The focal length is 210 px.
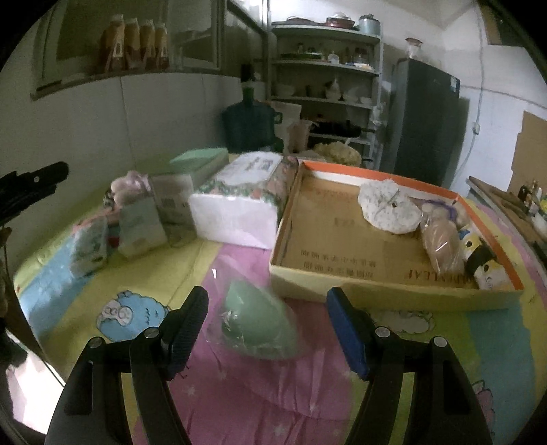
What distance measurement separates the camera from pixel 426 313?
13.3 cm

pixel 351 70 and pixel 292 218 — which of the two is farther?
pixel 351 70

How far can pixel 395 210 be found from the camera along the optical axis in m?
0.221

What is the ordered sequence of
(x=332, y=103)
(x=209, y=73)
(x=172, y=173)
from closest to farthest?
(x=172, y=173) → (x=209, y=73) → (x=332, y=103)

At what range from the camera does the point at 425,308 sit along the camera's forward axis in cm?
13.1

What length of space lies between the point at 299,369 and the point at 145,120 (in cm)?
65.8

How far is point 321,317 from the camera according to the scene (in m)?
0.142

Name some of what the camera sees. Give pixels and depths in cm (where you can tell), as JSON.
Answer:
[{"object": "big white tissue pack", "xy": [239, 209], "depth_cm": 17.8}, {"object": "white pouch", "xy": [389, 205], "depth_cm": 22.5}, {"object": "shallow cardboard box", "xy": [359, 270], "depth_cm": 17.5}, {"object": "bagged plush", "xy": [441, 243], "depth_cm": 15.6}, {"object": "penguin toy", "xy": [485, 264]}]

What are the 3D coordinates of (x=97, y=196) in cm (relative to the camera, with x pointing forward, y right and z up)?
(32.9, -36.1, 7.8)

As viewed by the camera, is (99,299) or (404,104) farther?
(404,104)

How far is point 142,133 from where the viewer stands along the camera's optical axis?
1.544 ft

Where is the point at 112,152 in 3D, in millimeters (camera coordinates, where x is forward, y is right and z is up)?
(386, -388, 201)

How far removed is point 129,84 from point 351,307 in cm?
64.7

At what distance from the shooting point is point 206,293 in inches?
4.13

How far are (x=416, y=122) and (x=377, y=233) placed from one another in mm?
1788

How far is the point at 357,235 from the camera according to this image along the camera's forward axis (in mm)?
214

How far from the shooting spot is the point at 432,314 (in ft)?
0.431

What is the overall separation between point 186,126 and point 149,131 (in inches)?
8.01
